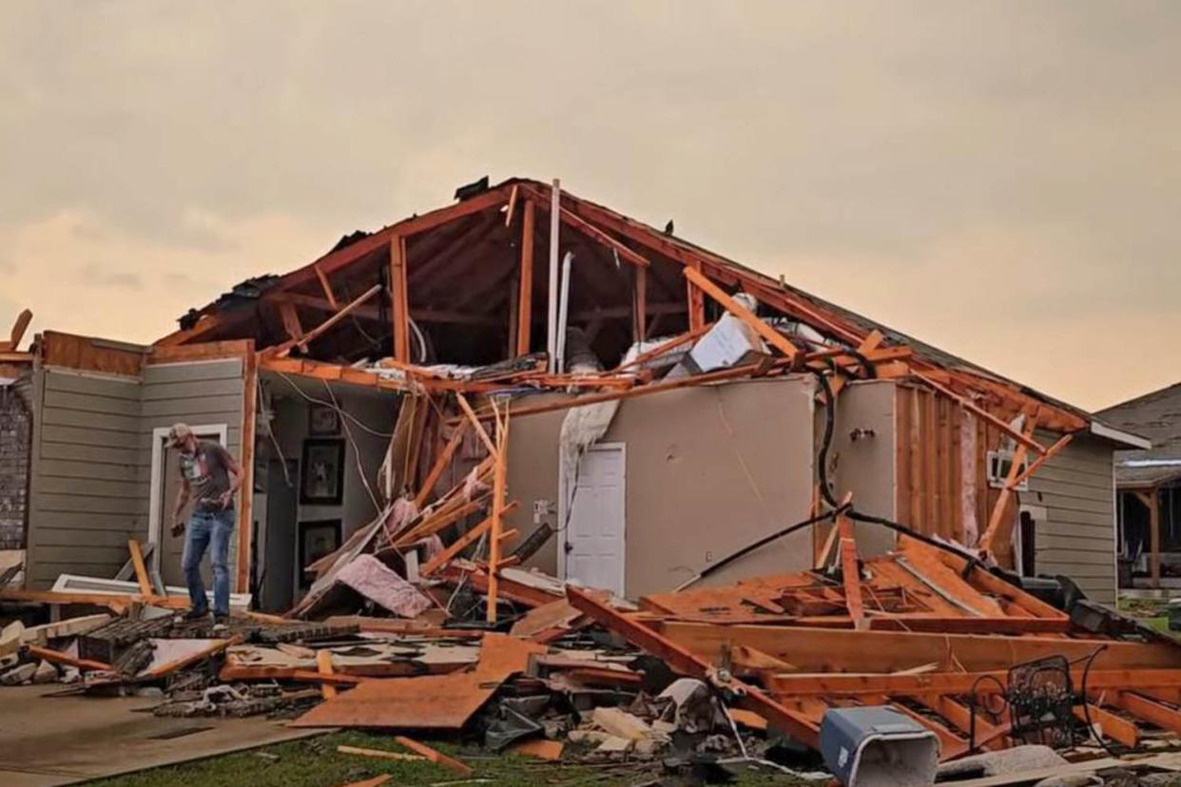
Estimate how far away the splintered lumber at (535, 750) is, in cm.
687.1
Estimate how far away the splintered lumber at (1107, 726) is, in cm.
749.6
